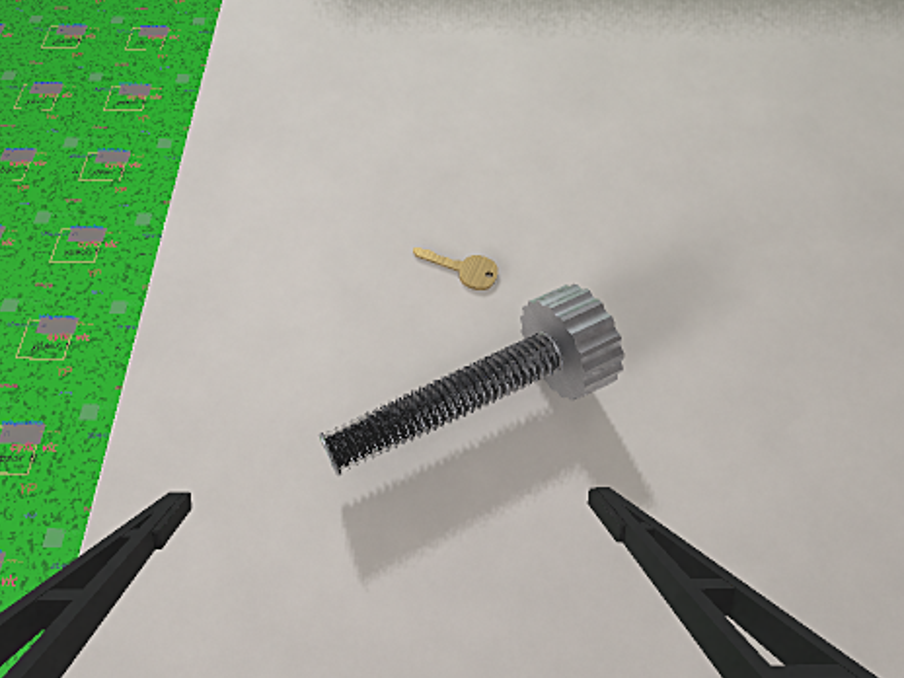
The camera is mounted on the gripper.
**Question:** need to line up on the bolt, how much each way
Give it in meters. Count right and up as positive.
**Answer:** (0.070, 0.016)

**Question:** Report the horizontal and vertical correction that brings the gripper in line with the spot at pixel (569, 540). Give it in meters. Use signs: + is right and up.
**Answer:** (0.075, -0.063)

**Question:** Compute the distance along the gripper's forward axis from the finger tips to the bolt. Give it in meters.
**Answer:** 0.097

**Question:** Which side of the fingers is the spot at pixel (480, 30) on, and how far over in meters? Positive means right.
**Answer:** 0.062

**Question:** Gripper needs to go left or right to reach the key?
**Answer:** right

**Question:** If the hand keeps moving straight where it points, how far until the fingertips are level with the key in meters?
**Answer:** 0.159

